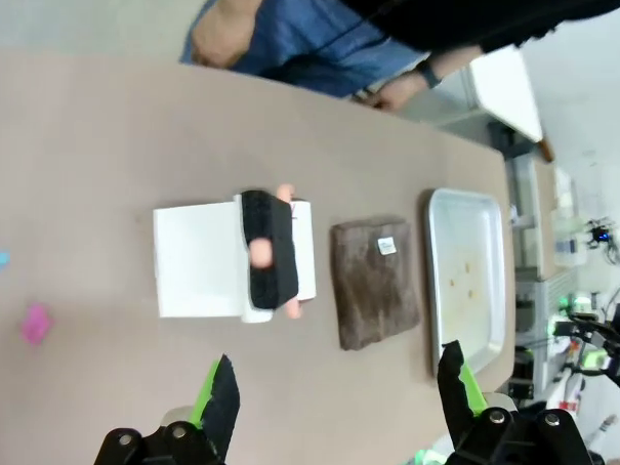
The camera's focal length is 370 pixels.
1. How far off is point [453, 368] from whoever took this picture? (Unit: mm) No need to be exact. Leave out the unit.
111
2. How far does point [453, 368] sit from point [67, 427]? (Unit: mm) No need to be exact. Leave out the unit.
336
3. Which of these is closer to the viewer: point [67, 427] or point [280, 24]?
point [67, 427]
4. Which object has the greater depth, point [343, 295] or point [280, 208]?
point [343, 295]
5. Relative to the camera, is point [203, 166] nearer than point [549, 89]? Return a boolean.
true
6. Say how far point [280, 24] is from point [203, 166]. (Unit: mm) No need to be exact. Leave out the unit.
279
